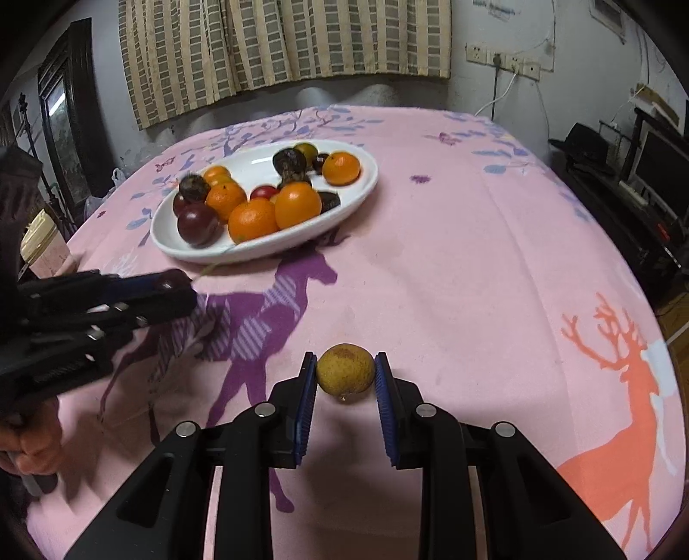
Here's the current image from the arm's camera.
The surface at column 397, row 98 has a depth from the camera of 83.7 cm.
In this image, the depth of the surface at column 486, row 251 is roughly 19.4 cm.
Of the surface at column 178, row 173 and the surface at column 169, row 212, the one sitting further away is the surface at column 178, row 173.
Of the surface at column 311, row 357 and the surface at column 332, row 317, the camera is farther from the surface at column 332, row 317.
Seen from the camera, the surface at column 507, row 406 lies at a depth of 11.8 cm.
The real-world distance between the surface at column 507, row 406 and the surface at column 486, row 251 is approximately 12.6 cm.
